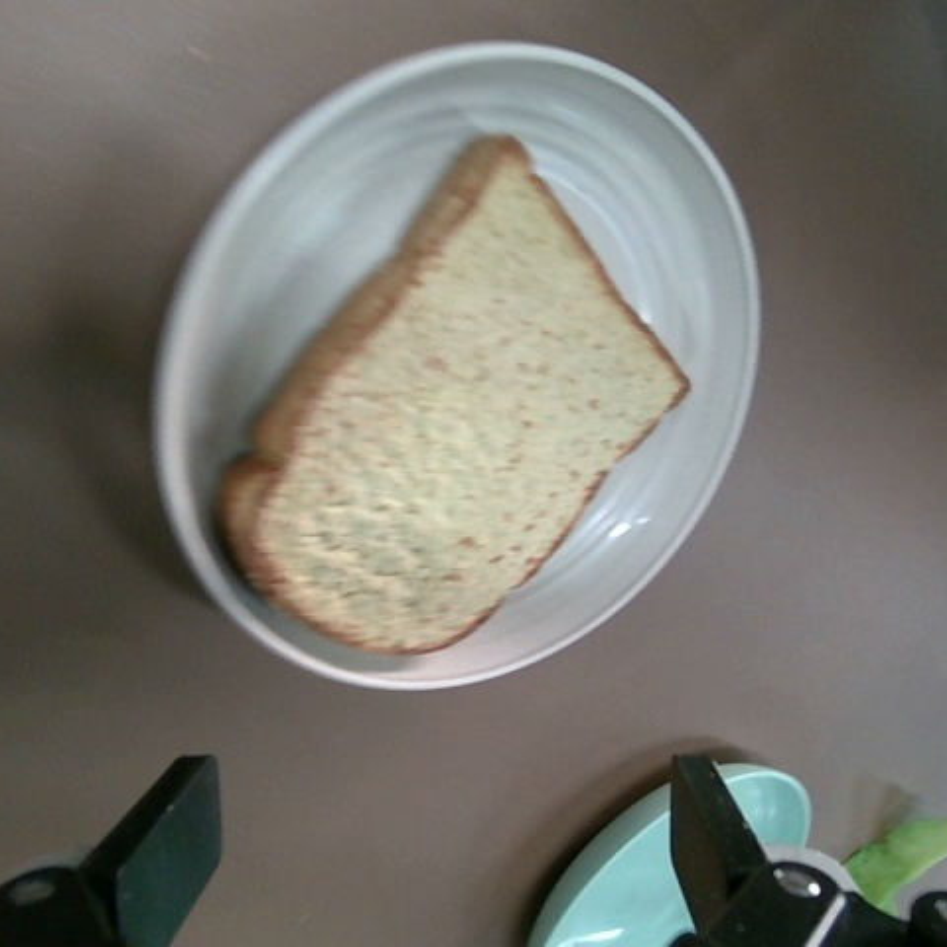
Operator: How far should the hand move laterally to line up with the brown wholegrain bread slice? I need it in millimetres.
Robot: I'd say 9mm left.
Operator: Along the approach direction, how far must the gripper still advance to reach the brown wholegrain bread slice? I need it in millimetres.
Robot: Estimated 80mm.
